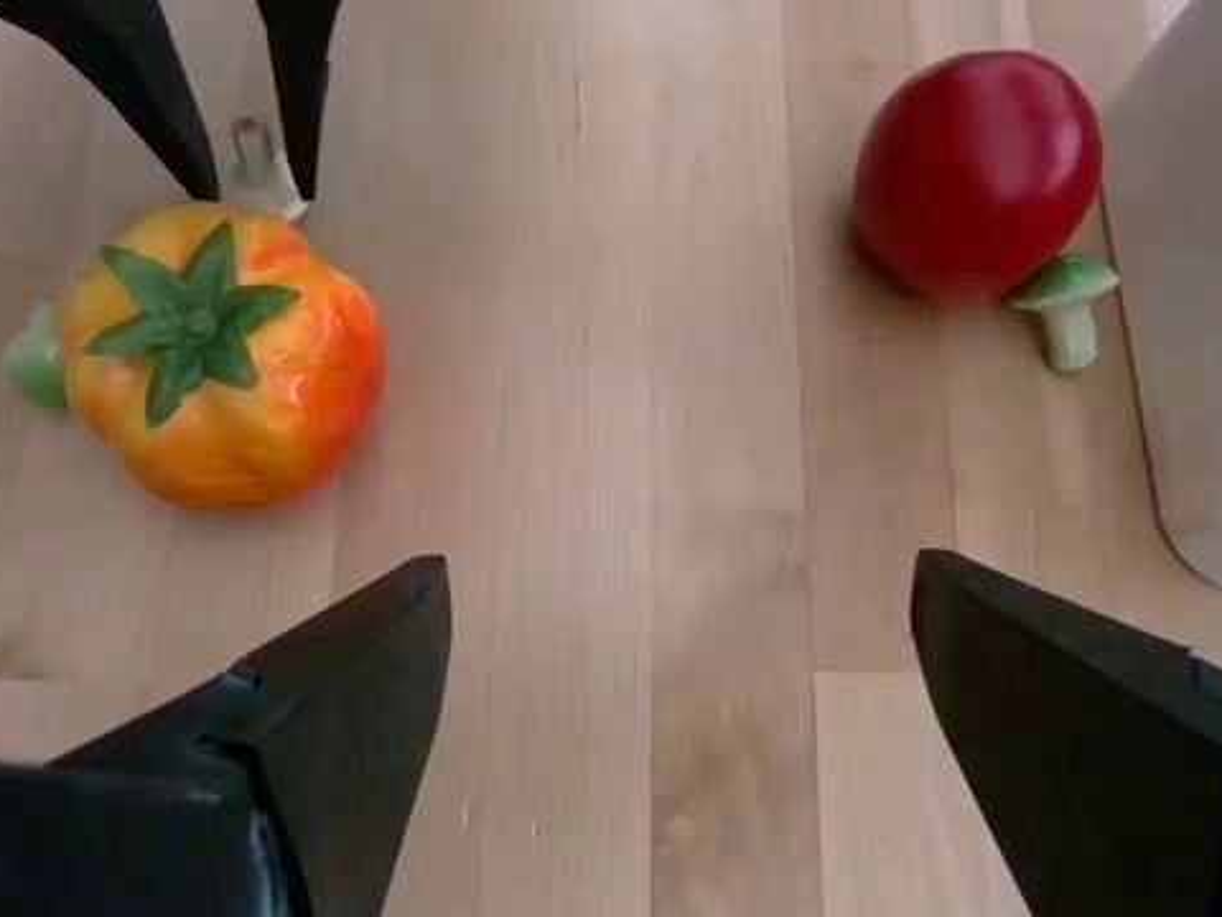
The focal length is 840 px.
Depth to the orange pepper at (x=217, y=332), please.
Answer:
7.6 inches.
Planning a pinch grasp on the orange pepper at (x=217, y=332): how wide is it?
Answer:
2.9 inches.
